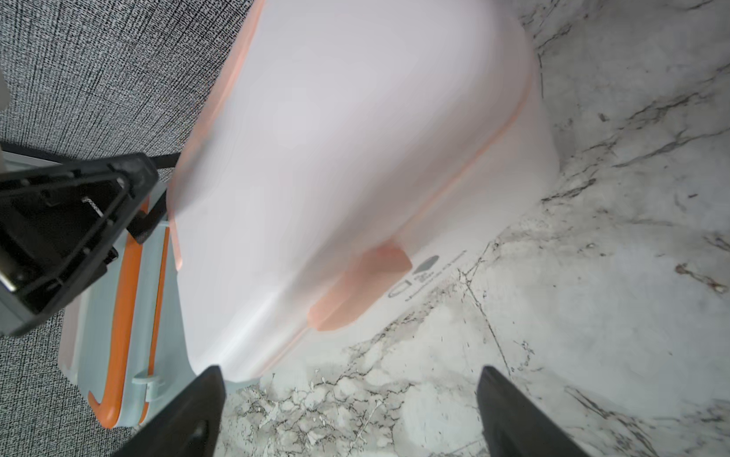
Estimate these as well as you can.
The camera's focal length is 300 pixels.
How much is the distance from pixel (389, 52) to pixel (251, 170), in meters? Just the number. 0.081
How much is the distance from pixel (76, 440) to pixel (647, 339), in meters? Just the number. 0.949
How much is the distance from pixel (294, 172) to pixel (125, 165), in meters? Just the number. 0.088
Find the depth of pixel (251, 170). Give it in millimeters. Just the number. 138
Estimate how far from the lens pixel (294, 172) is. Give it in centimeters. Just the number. 11.8
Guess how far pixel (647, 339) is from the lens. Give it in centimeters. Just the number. 16.9
